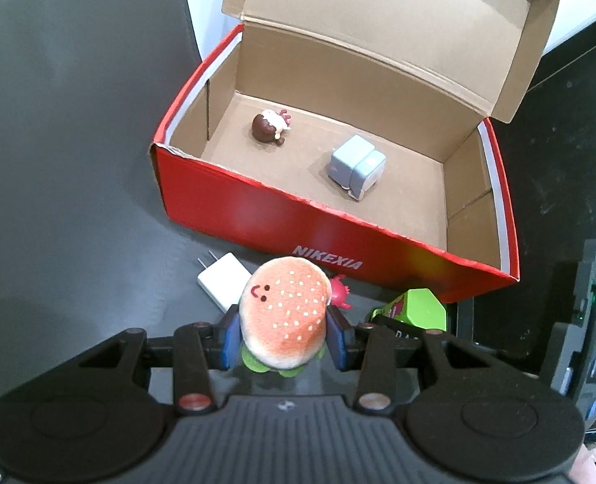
whether the open red cardboard box near (330,227) is farther from the viewer than the burger toy near (284,320)
(Y/N) Y.
What distance separates the surface at (198,84) from the open red cardboard box near (330,227)? Reply in plain English. Just about 16.0 centimetres.
What's the camera's distance to the surface at (497,355)? Reply in plain English. The depth is 25.3 centimetres.
